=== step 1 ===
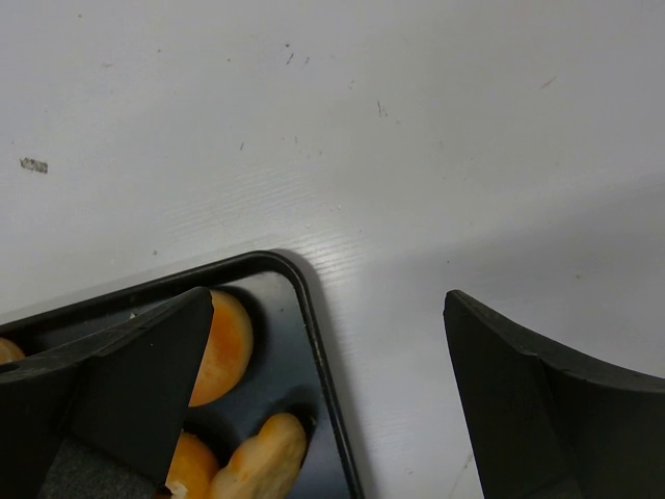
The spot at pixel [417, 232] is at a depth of 30.9 cm.
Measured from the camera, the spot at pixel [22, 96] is 37.4 cm away.
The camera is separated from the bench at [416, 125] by 31.0 cm.
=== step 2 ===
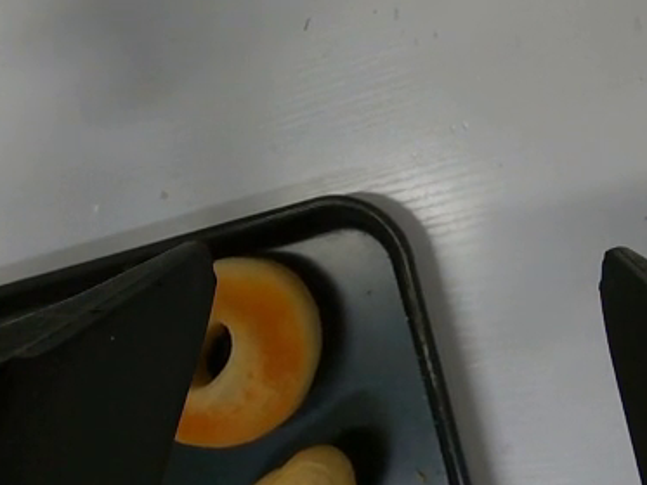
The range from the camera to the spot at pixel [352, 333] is 34.1 cm.
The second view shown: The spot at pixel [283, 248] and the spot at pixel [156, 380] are 22.2 cm apart.
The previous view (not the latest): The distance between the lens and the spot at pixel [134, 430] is 9.7 cm.
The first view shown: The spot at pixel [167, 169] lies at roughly 34.7 cm from the camera.
